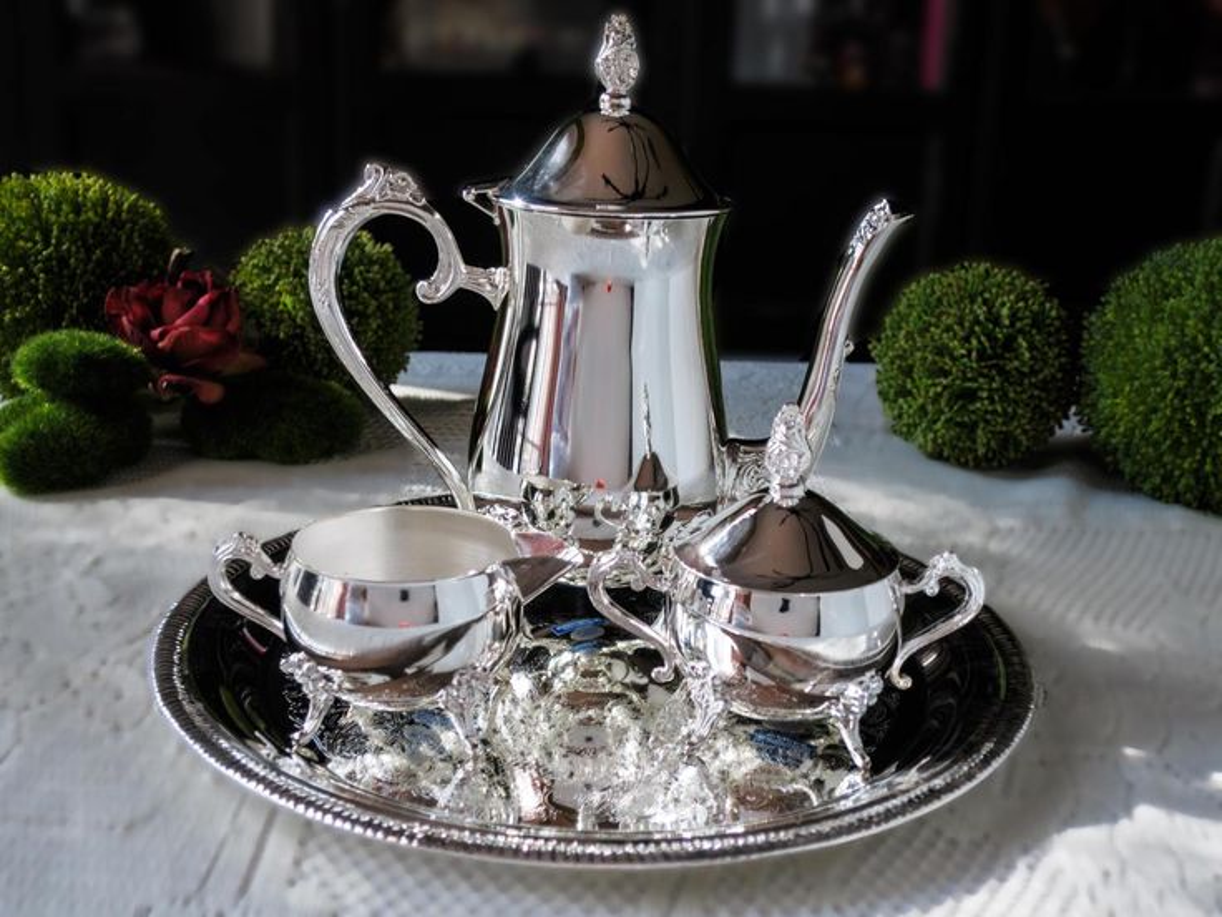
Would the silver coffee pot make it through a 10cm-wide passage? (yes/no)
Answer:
No
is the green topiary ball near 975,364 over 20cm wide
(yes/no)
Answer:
No
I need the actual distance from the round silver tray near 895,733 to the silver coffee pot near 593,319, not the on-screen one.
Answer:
20.3cm
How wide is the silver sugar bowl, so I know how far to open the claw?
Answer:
13.4cm
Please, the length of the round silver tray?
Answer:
29.7cm
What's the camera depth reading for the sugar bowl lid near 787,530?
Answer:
74.4cm
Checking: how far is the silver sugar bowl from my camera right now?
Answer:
72.9cm
